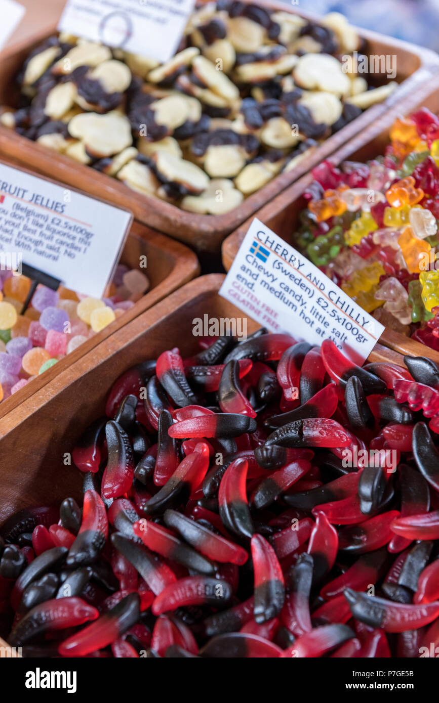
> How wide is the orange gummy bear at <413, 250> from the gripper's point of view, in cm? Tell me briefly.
About 1.2 cm across.
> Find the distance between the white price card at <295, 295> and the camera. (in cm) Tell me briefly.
About 41.3 cm from the camera.
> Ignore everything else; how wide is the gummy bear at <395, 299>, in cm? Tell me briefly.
About 1.2 cm across.
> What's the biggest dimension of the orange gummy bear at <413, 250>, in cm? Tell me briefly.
Around 2.0 cm, longest side.
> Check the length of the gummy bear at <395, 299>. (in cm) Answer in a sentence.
My estimate is 2.2 cm.
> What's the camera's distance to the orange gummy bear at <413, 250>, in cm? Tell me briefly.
Depth: 40.9 cm.
